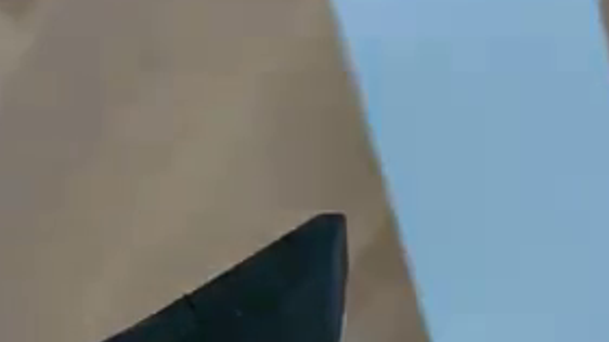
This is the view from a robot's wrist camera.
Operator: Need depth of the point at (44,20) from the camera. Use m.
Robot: Looks like 0.156 metres.
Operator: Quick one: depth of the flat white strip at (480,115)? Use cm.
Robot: That's 14.0 centimetres.
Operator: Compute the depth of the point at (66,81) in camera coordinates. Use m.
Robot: It's roughly 0.159 metres from the lens.
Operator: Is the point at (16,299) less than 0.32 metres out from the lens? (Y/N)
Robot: Y
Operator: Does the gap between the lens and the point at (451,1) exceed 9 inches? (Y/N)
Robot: N
